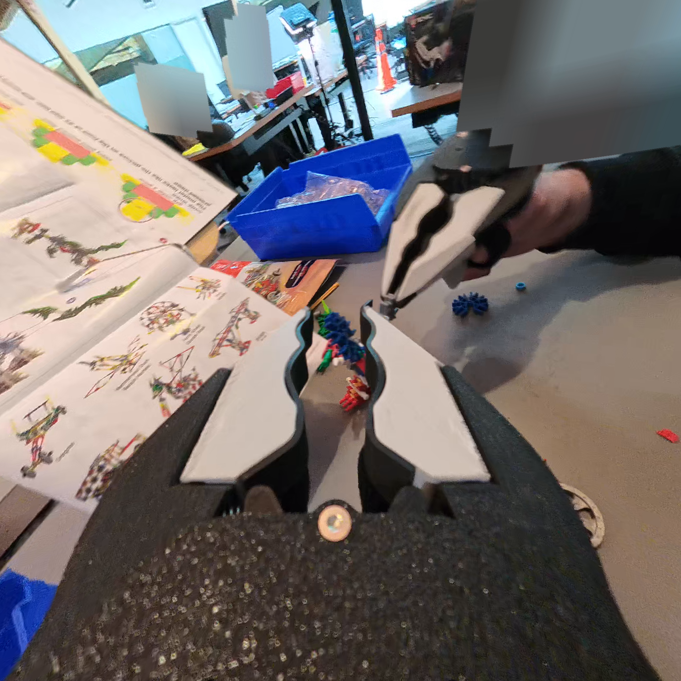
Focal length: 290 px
Query: Between point (193, 319) and point (657, 357), what's the distance (centimeters)?
Result: Around 37.6 cm.
Query: Tell me the distance from the viewpoint to point (286, 181). Measure in centimeters.
Result: I'd estimate 64.6 cm.
Query: What's the z-distance of point (57, 301) from the camera (centimeters)?
Result: About 22.0 cm from the camera.
Query: How long would a straight line from point (390, 5) to point (286, 181) be (centimeters)?
Result: They're about 576.1 cm apart.
